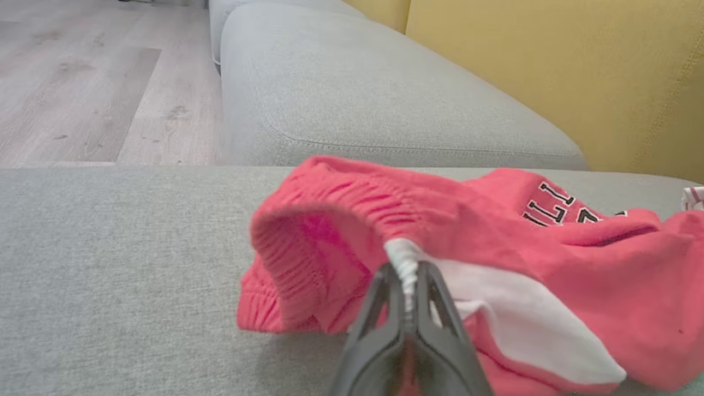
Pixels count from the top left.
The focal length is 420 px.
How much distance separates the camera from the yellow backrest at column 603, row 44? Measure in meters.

0.714 meters

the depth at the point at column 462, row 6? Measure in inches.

46.7 inches

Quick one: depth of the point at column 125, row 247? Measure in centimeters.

23.3 centimeters

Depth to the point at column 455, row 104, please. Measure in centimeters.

66.8 centimeters

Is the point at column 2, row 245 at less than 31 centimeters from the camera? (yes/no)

yes

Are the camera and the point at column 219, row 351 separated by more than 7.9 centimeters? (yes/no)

yes

